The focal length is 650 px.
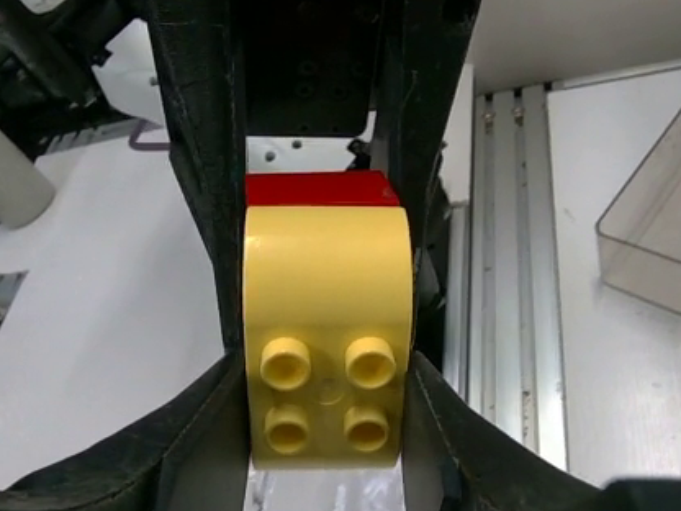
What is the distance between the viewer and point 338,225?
0.128 meters

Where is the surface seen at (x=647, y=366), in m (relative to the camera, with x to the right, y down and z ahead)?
(0.207, 0.075, 0.425)

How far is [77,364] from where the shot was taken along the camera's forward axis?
619 millimetres

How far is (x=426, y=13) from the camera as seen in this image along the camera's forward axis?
0.467 feet

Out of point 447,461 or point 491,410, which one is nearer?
point 447,461

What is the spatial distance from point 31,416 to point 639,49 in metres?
0.682

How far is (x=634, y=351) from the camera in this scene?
43.5 cm

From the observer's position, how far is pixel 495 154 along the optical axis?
2.022 ft

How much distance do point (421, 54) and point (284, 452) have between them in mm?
91

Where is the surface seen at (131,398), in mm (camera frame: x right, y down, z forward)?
(-185, 128, 569)

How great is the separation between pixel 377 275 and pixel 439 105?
0.048 m

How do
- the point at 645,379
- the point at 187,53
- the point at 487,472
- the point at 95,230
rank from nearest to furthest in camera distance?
the point at 487,472 → the point at 187,53 → the point at 645,379 → the point at 95,230

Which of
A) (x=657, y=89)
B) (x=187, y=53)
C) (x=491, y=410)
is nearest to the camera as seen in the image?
(x=187, y=53)

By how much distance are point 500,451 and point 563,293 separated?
423 mm

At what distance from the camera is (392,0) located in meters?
0.158

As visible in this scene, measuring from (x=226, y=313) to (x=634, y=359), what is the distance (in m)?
0.358

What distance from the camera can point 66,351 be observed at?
63.6 cm

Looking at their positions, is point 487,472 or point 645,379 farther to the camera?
point 645,379

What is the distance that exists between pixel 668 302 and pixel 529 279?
106mm

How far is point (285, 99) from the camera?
18.9 centimetres

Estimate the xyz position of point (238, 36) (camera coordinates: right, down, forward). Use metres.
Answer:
(-0.024, -0.051, 0.153)

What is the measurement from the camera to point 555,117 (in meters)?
0.602

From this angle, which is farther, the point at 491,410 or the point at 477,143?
the point at 477,143
